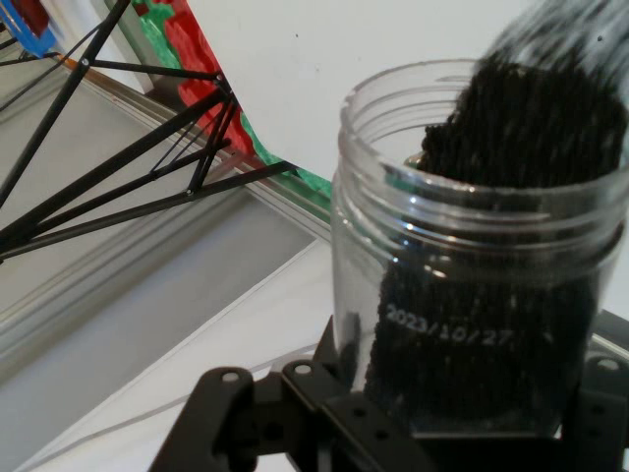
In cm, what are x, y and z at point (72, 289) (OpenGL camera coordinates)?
(-42.8, -9.4, -105.7)

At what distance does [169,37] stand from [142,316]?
0.486 meters

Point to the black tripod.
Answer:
(128, 168)

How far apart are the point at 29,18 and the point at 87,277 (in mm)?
1056

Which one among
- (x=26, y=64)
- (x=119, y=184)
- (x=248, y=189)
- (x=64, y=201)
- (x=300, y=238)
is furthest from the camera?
(x=26, y=64)

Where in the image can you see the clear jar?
[473,265]

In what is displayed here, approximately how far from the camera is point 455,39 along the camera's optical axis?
382mm

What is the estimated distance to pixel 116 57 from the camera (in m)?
1.246

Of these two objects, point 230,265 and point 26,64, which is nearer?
point 230,265

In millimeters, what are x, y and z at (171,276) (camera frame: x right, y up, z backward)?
(-249, -71, -1038)

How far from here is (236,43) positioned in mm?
681

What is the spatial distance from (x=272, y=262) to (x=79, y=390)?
1.146ft

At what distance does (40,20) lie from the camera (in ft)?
5.729

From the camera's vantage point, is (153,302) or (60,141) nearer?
(153,302)

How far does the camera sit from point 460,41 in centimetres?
38.0

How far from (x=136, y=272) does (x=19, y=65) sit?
2.079 meters

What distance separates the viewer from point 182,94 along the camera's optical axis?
1208 mm

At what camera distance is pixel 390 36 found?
43.7 centimetres

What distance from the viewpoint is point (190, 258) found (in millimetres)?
1063
